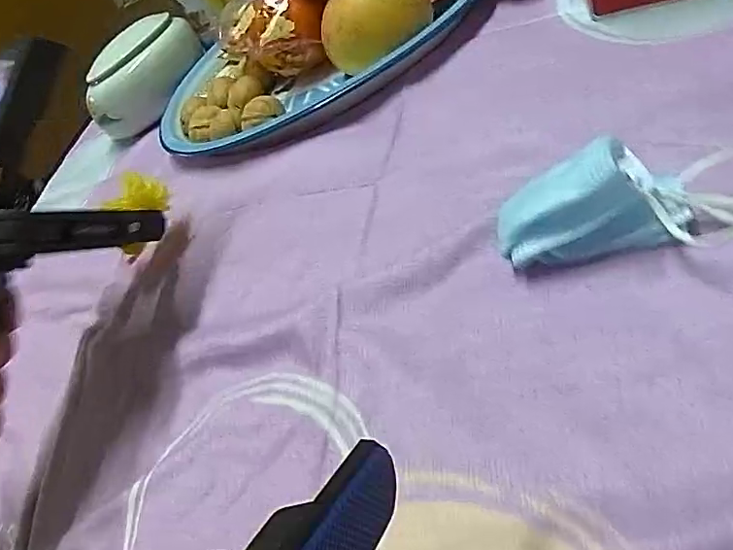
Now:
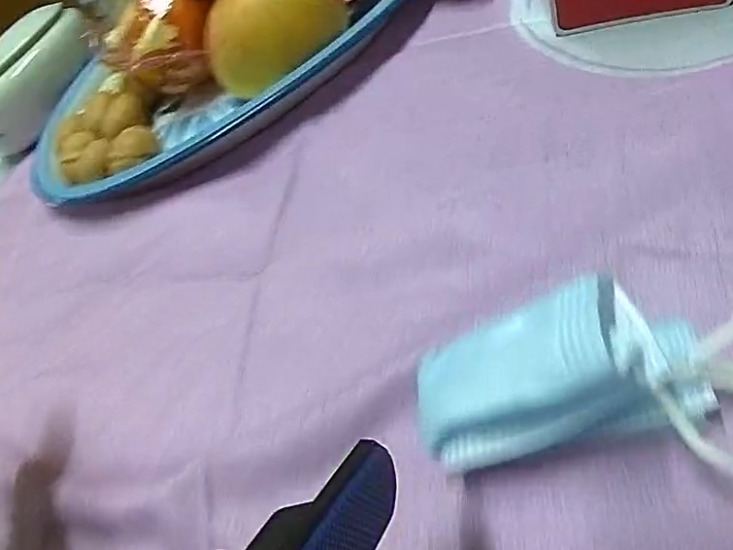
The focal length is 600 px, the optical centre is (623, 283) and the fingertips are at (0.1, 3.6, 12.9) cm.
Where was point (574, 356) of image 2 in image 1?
[598, 174]
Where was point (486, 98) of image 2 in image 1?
[540, 64]
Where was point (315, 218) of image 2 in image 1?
[417, 145]
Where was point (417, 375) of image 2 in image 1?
[498, 214]
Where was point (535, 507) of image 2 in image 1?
[577, 290]
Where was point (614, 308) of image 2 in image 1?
[622, 153]
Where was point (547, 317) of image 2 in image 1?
[579, 159]
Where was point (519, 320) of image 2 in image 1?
[563, 165]
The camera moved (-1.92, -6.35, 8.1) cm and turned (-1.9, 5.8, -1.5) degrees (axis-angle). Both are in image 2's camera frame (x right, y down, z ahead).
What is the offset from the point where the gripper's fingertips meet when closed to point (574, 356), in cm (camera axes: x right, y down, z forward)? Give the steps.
In image 1: (598, 174)
Lens distortion: small
Corrected for the turn = (598, 174) rotated by (1.9, -5.8, 1.5) degrees = (540, 151)
Shift in y = 151 - 356 = -205 px
Pixels from centre = 151 - 283 = -132 px
Depth = (focal length * move down - pixels from centre * move ahead) / shift = (600 * (-6.35) - (-132) * 8.1) / (-205) = (-3810 - (-1069.2)) / (-205) = -2740.8 / (-205) = 13.4 cm
Right of the camera = (x - centre x) * depth / focal length = (574 - 623) * 13.4 / 600 = -1.1 cm
Down from the camera = (y - centre y) * depth / focal length = (356 - 283) * 13.4 / 600 = 1.6 cm
Offset = (right, down, depth) - fingertips = (-1.1, 1.6, 13.4) - (0.1, 3.6, 12.9) = (-1.2, -2.0, 0.5) cm
Between the fingers? no
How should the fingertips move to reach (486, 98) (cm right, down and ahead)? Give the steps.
In image 1: (540, 64)
Lens distortion: too large to triangulate
Depth ≈ 24.9 cm
Right of the camera ≈ -6.0 cm
Down from the camera ≈ -8.1 cm
Offset = (right, down, depth) - fingertips = (-6.0, -8.1, 24.9) - (0.1, 3.6, 12.9) = (-6.1, -11.7, 12.0) cm
Between the fingers? no
